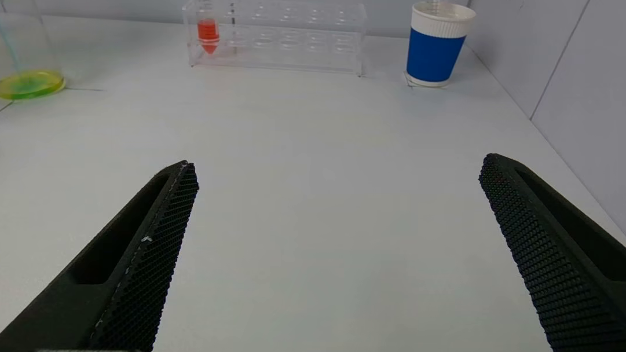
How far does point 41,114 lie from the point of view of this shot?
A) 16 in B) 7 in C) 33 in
A) 16 in
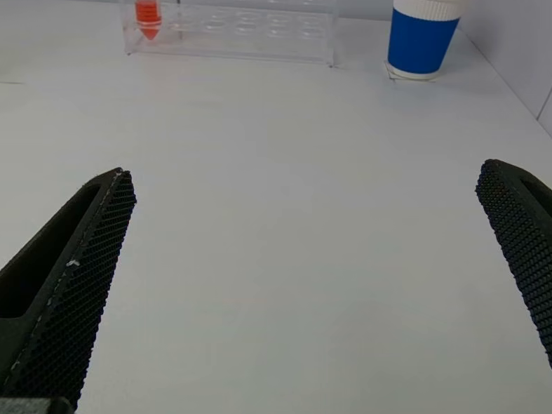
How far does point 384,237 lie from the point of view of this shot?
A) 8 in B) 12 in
B) 12 in
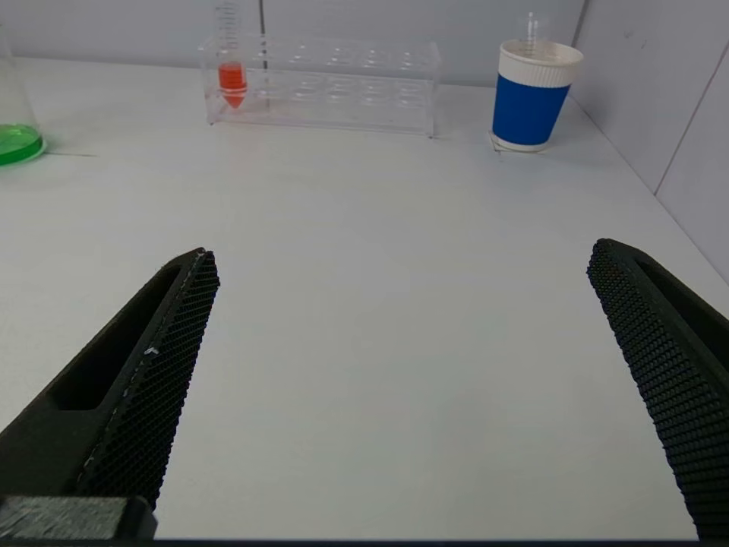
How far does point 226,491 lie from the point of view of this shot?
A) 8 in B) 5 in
A) 8 in
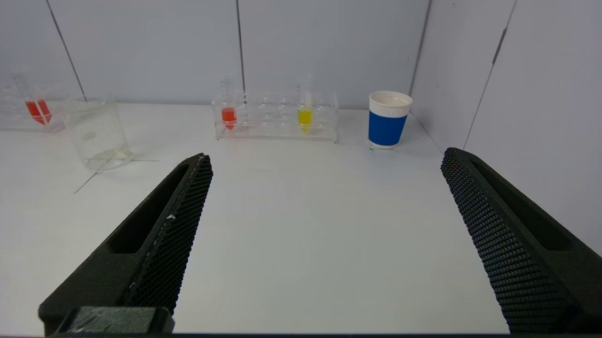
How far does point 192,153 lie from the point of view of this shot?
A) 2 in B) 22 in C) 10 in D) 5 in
B) 22 in
